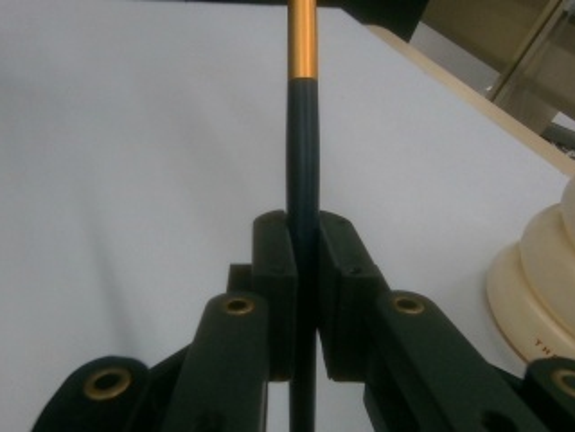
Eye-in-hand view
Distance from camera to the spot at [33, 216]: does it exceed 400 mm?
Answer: no
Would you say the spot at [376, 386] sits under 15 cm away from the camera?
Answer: yes
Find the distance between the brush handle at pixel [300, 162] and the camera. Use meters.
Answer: 0.093 m
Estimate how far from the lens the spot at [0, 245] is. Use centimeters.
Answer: 19.1 cm
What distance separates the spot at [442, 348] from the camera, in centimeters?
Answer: 6.1 cm
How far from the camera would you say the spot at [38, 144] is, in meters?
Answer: 0.245 m
